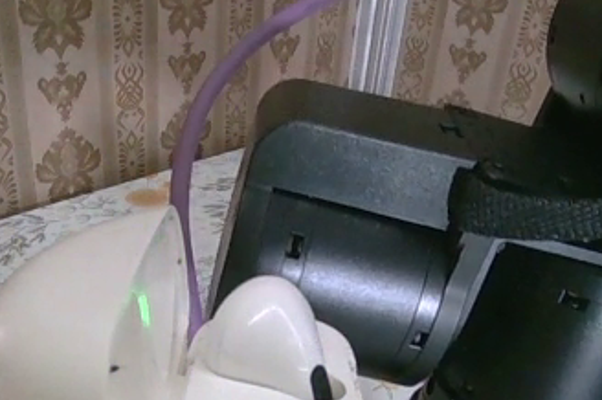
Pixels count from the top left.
Input: From the point of view of a person staring straight into this camera, is the white charging case @ x=96, y=378 toward their left or right?
Output: right
Input: Suppose the white charging case @ x=96, y=378 gets nudged to the left in the picture; would it end up more centred?
Output: no
